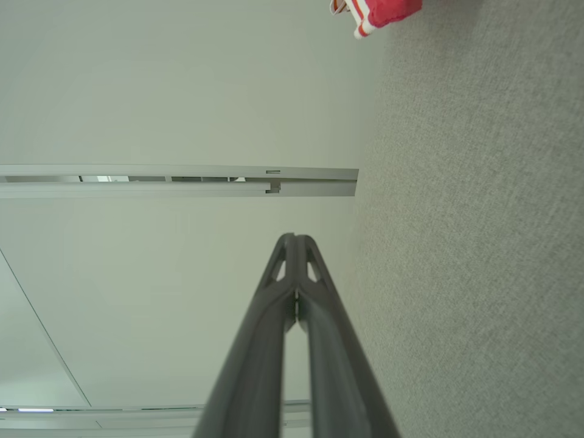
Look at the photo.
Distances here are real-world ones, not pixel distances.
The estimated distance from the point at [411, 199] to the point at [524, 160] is 10.6cm.
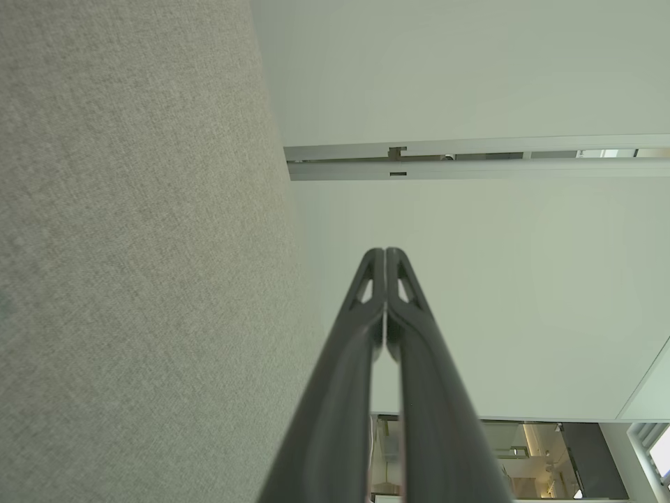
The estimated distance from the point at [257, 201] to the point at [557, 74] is 57.9cm.
